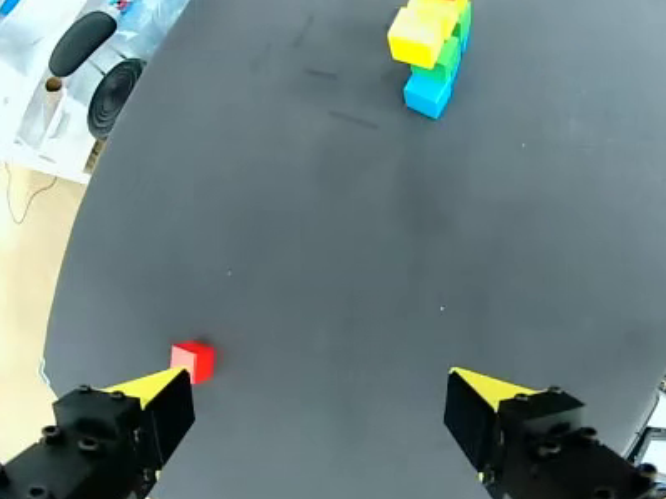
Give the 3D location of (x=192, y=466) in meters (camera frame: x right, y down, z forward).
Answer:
(-0.149, 0.238, 0.307)

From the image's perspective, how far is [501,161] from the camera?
0.850 ft

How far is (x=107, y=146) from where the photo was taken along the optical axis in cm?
37.8

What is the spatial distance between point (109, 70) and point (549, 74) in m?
1.332

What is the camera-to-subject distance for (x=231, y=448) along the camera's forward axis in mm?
297

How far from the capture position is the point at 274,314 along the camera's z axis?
29.8 centimetres

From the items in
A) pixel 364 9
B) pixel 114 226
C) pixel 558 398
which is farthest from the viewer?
pixel 114 226

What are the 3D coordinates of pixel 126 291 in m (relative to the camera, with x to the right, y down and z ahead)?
(-0.233, 0.048, 0.346)

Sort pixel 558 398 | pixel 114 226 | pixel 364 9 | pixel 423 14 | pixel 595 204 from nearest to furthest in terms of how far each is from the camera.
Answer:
pixel 558 398 → pixel 423 14 → pixel 595 204 → pixel 364 9 → pixel 114 226

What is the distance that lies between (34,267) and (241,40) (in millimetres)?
2058

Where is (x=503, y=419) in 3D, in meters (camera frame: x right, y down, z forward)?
(0.041, 0.041, 0.070)

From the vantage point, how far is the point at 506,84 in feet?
0.857

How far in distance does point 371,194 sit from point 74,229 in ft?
1.291

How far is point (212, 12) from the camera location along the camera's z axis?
35.8 centimetres

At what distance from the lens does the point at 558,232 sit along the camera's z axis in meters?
0.242

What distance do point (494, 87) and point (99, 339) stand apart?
1.670ft

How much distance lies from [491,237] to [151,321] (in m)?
0.338

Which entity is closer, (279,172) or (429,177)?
(429,177)

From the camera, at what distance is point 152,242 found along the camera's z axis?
34.1 centimetres

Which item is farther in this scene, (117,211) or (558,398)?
(117,211)

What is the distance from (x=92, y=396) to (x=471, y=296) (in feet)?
0.831

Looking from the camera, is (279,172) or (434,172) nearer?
(434,172)

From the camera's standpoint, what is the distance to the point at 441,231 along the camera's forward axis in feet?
0.879
